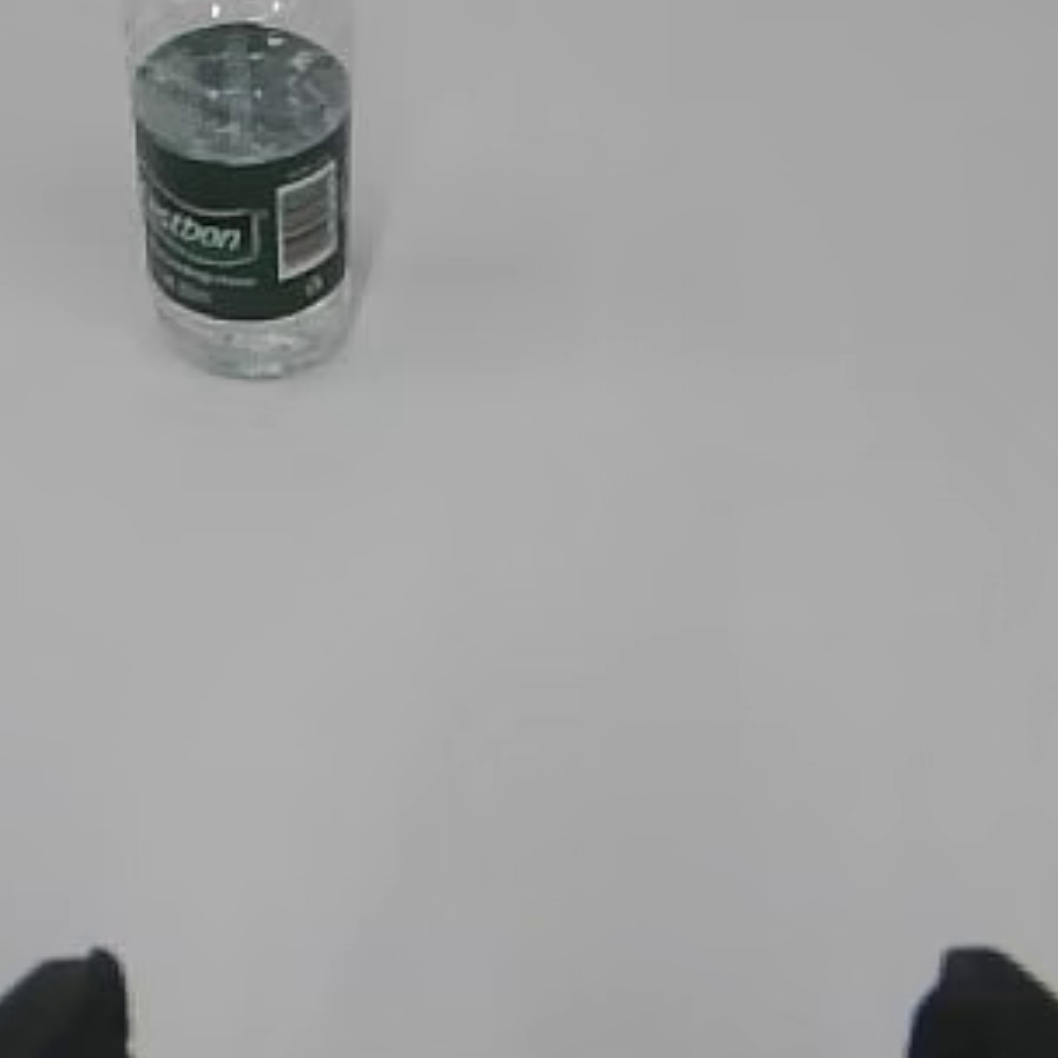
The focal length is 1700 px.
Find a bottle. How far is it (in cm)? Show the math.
Position in the image: (241, 8)
Edge pixels: (137, 128), (349, 128)
Apparent span = 349 − 137 = 212 px
Real span ≈ 5.5 cm
Distance from the camera = focal length × real span ÷ apparent span = 1700 × 5.5 ÷ 212 = 44.1 cm
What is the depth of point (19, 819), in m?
0.405
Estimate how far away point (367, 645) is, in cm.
44.6
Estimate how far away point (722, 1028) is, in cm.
38.5
